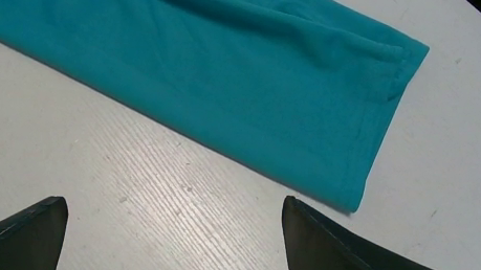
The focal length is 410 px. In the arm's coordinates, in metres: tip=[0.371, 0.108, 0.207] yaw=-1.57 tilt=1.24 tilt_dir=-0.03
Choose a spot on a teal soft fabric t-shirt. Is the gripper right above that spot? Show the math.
Teal soft fabric t-shirt: at (240, 58)
Spot straight below the gripper: (163, 264)
Gap right in the picture ≈ 0.066 m
Gap up in the picture ≈ 0.189 m
Picture right, in the arm's axes = (cos(yaw), sin(yaw)) = (cos(-1.57), sin(-1.57)) = (0.001, -1.000)
Picture up, in the arm's axes = (-sin(yaw), cos(yaw)) = (1.000, 0.001)
Move = gap right × picture right + gap up × picture up = 0.066 × (0.001, -1.000) + 0.189 × (1.000, 0.001) = (0.189, -0.066) m
New position = tip + move = (0.371, 0.108) + (0.189, -0.066) = (0.560, 0.042) m
Length of the move = √(0.189² + (-0.066)²) = 0.200 m
Lined up (within 0.02 m)? 0.200 ≥ 0.02, so no
